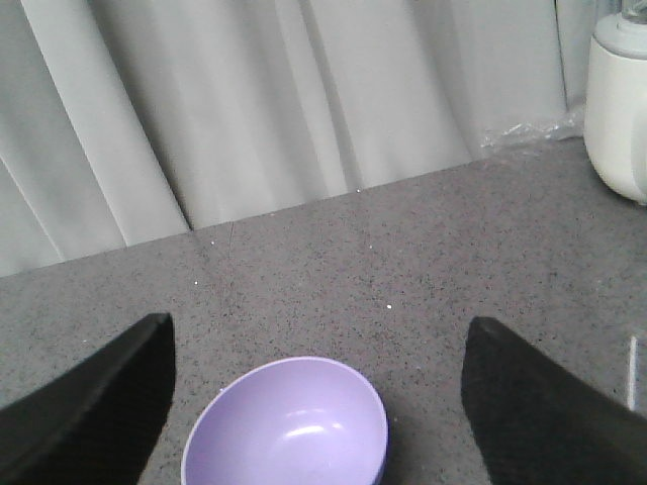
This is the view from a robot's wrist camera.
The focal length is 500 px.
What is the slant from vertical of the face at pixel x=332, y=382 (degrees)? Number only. 23
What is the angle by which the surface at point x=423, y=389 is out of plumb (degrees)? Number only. 90
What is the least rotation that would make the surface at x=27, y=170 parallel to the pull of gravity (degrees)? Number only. 1
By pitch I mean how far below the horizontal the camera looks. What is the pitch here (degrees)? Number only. 31
